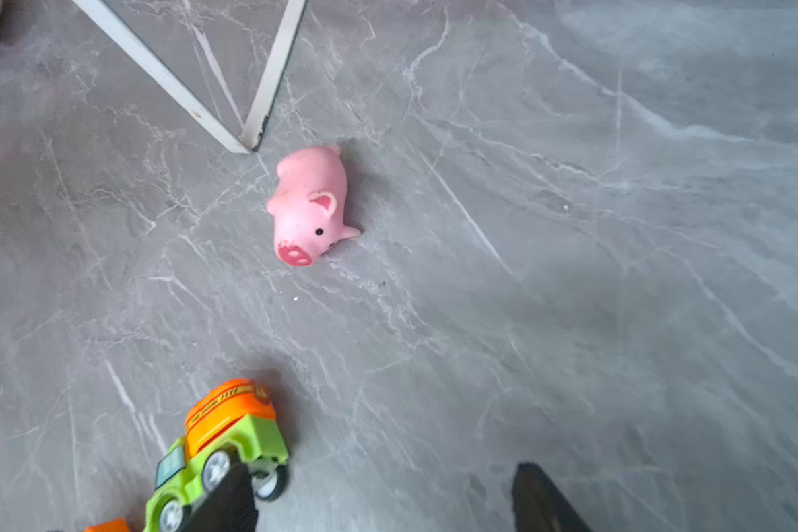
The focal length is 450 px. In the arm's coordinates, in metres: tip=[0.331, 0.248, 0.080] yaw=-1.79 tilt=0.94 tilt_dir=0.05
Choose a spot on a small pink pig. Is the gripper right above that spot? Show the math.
Small pink pig: at (306, 205)
Where the gripper would land: (455, 475)
Offset right in the image ≈ -0.046 m
Offset up in the image ≈ 0.087 m
Image right, in the arm's axes = (cos(yaw), sin(yaw)) = (cos(-1.79), sin(-1.79)) = (-0.217, -0.976)
Image up, in the arm's axes = (-sin(yaw), cos(yaw)) = (0.976, -0.217)
Move = offset right × image right + offset up × image up = -0.046 × (-0.217, -0.976) + 0.087 × (0.976, -0.217) = (0.095, 0.026) m
Goal = tip + move = (0.331, 0.248) + (0.095, 0.026) = (0.426, 0.274) m
Length of the move = √(0.095² + 0.026²) = 0.098 m
Lined up (within 0.02 m)? 0.098 ≥ 0.02, so no
